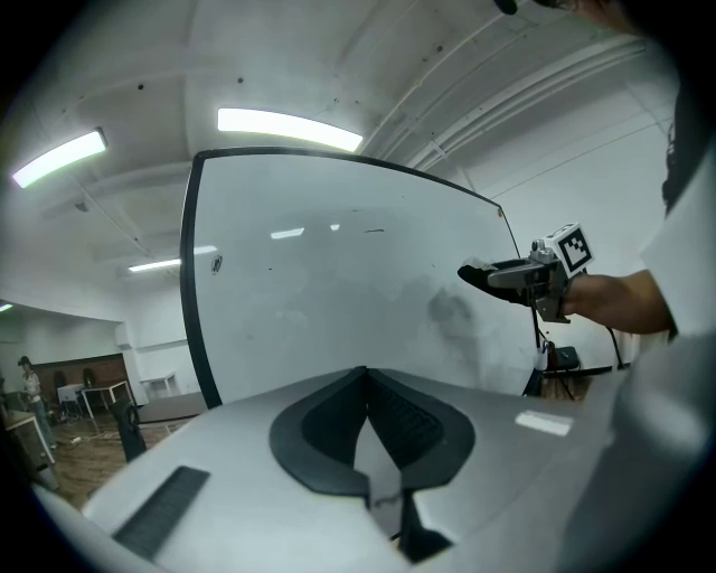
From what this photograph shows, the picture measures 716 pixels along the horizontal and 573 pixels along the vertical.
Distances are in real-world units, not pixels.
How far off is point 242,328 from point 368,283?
0.618 feet

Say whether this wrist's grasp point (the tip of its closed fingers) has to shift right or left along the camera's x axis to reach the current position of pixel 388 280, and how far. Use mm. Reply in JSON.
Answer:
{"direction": "right", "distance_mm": 42}

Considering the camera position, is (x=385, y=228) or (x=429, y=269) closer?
(x=385, y=228)

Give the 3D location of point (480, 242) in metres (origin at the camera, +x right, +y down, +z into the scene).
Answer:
(0.397, -0.141, 0.477)

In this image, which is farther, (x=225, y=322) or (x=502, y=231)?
(x=502, y=231)

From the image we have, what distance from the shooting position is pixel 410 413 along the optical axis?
63mm

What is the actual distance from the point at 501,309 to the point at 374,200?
528mm

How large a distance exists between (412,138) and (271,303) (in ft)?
9.192

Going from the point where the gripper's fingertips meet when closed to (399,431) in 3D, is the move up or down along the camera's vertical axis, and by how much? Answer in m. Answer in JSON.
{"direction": "down", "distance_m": 0.023}

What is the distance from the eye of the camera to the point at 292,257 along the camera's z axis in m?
0.225

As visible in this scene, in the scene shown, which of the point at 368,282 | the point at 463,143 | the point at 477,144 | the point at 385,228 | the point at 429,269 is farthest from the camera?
the point at 477,144

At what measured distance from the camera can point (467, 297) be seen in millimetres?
375

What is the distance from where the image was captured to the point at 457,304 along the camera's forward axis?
351 millimetres

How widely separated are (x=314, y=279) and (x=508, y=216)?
2.194 m

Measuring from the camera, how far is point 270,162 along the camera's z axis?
237mm

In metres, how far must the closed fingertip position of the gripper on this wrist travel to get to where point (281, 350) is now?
0.138

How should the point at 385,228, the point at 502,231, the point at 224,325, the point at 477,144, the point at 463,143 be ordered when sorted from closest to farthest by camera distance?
the point at 224,325, the point at 385,228, the point at 502,231, the point at 463,143, the point at 477,144

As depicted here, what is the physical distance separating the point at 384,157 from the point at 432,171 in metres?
0.714

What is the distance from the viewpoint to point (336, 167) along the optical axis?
292mm

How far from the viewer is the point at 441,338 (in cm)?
30.9

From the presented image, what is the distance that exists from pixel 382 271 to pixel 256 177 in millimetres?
262

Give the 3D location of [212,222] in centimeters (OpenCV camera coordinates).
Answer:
(-20.6, -8.8, 18.4)

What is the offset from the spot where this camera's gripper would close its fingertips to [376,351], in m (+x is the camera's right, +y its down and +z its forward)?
(0.018, 0.049, 0.136)

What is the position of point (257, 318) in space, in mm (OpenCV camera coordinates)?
(-127, 42, 190)

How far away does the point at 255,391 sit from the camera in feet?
0.554

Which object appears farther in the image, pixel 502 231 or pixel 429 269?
pixel 502 231

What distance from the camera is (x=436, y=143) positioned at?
4.548 feet
